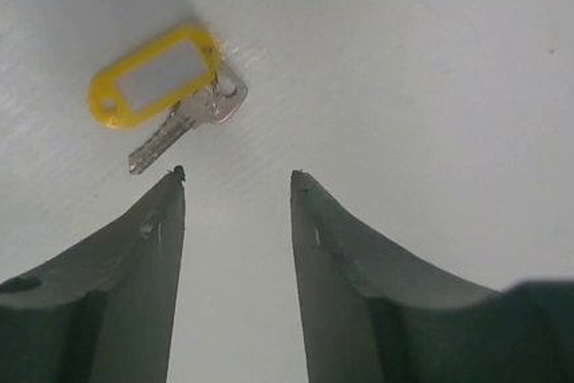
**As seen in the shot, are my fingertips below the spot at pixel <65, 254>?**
No.

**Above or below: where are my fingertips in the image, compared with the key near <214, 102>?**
Below.

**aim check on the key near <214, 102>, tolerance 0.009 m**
No.

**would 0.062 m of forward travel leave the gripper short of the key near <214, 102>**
No.

